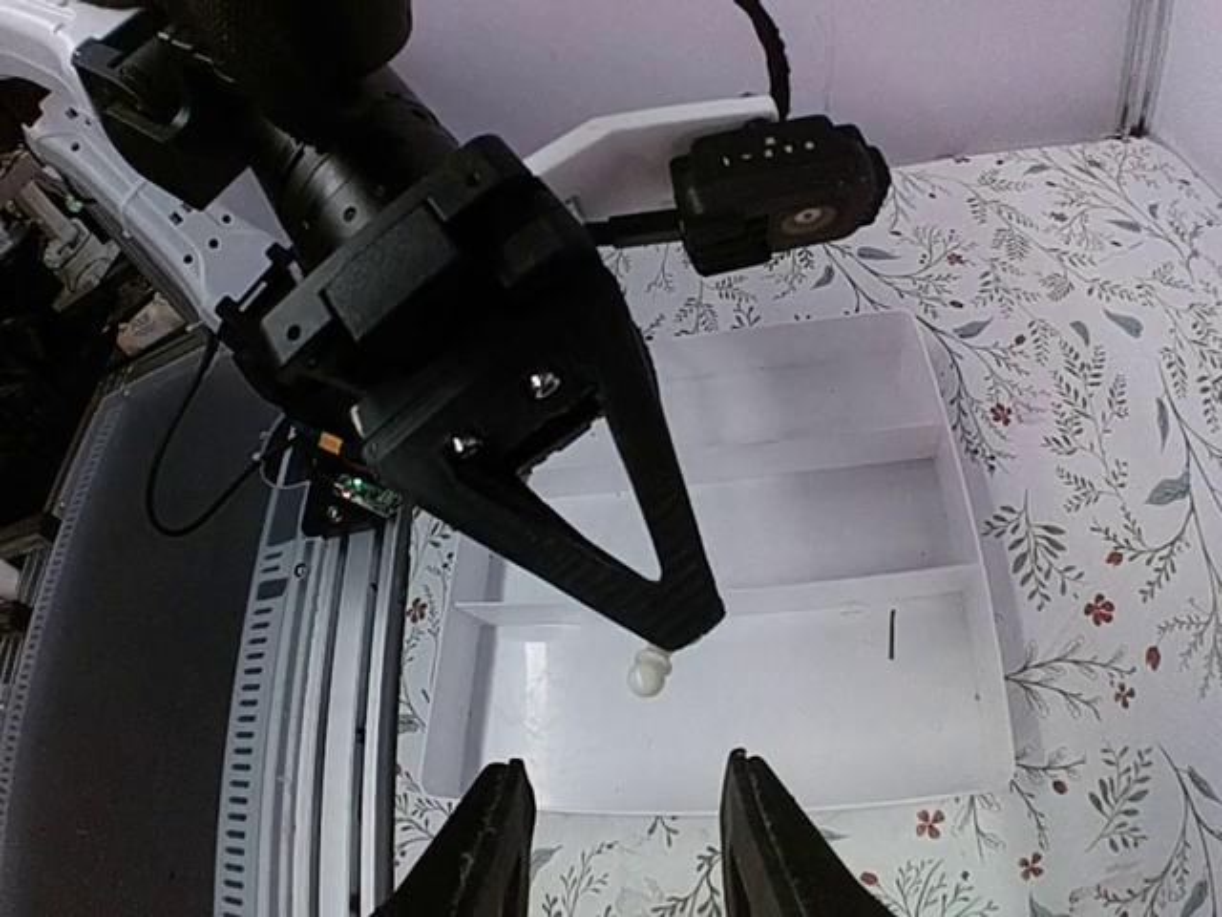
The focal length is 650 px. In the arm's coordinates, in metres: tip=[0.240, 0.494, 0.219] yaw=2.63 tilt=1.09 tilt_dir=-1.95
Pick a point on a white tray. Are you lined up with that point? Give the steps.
White tray: at (812, 430)
Going straight down, the gripper lands at: (741, 833)
Gap right in the image ≈ 0.065 m
Gap up in the image ≈ 0.210 m
Image right, in the arm's axes = (cos(yaw), sin(yaw)) = (cos(2.63), sin(2.63)) = (-0.872, 0.490)
Image up, in the arm's axes = (-sin(yaw), cos(yaw)) = (-0.490, -0.872)
Move = gap right × image right + gap up × image up = 0.065 × (-0.872, 0.490) + 0.210 × (-0.490, -0.872) = (-0.160, -0.151) m
Target = tip + move = (0.240, 0.494) + (-0.160, -0.151) = (0.080, 0.343) m
Length of the move = √((-0.160)² + (-0.151)²) = 0.220 m
Lined up (within 0.02 m)? 0.220 ≥ 0.02, so no
